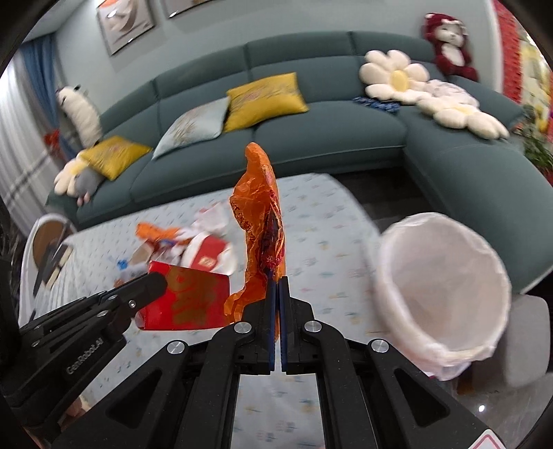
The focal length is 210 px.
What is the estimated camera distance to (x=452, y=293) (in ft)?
1.073

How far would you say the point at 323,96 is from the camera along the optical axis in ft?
3.510

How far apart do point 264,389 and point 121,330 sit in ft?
0.708

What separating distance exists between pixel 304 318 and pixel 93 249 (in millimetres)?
766

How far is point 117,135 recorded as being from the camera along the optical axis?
124.3 cm

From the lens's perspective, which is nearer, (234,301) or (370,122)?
(234,301)

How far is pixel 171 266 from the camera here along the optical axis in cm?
15.5

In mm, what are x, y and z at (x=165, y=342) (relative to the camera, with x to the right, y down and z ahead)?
(-184, 181, 283)

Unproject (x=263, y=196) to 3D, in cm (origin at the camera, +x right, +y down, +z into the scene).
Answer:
(-1.0, -2.6, 15.5)

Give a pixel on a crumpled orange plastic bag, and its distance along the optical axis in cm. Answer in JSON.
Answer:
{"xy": [263, 235], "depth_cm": 14.4}

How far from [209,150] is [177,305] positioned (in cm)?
89.0

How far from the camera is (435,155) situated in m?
0.574

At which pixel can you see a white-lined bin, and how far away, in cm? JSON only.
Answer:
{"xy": [442, 290], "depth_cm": 34.7}

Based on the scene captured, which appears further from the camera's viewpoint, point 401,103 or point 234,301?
point 401,103

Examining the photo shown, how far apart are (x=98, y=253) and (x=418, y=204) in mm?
1369

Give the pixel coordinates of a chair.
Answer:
[48,249]

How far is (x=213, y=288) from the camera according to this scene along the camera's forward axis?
0.184 m

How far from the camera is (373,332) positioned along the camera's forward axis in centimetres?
24.0

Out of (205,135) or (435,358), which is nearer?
(435,358)

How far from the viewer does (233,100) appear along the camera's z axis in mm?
1051
